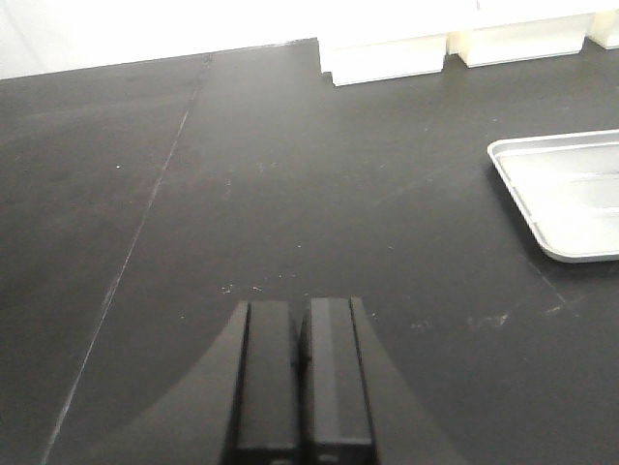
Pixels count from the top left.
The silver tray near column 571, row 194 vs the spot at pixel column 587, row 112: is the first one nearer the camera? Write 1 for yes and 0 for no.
1
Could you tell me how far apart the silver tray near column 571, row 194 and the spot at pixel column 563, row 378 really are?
6.2 in
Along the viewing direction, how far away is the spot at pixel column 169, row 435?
2.6 in
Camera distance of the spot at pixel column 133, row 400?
10.5 in
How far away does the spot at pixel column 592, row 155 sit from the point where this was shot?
15.0 in
